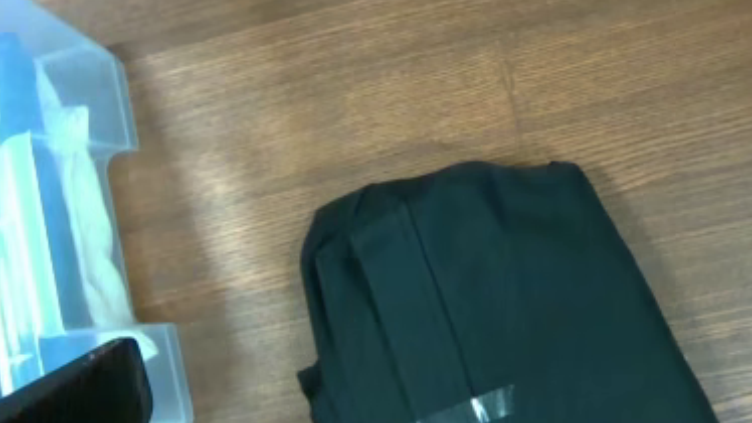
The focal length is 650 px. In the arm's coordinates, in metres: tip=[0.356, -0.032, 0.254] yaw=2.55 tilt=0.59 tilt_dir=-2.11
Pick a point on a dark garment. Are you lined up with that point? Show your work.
Dark garment: at (475, 287)
Where the gripper would land: (494, 280)
Gap right in the picture ≈ -0.009 m
Gap up in the picture ≈ -0.003 m
Picture right, in the arm's axes = (cos(yaw), sin(yaw)) = (cos(2.55), sin(2.55)) = (-0.830, 0.558)
Picture up, in the arm's axes = (-sin(yaw), cos(yaw)) = (-0.558, -0.830)
Move = gap right × picture right + gap up × picture up = -0.009 × (-0.830, 0.558) + (-0.003) × (-0.558, -0.830) = (0.009, -0.003) m
Goal = tip + move = (0.356, -0.032) + (0.009, -0.003) = (0.365, -0.035) m
Distance to move = √(0.009² + (-0.003)²) = 0.009 m
Lined up (within 0.02 m)? 0.009 < 0.02, so yes
